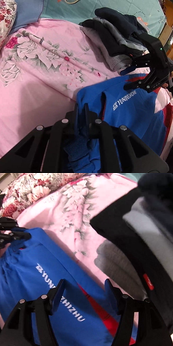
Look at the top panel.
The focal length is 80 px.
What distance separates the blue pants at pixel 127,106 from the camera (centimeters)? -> 18.2
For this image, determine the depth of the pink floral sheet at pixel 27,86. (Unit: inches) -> 5.0
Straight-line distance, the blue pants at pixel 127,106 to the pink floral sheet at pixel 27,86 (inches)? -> 8.9
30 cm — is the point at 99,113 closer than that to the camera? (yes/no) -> yes
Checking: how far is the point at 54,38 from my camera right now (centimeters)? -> 22.1
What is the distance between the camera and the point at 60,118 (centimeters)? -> 12.7
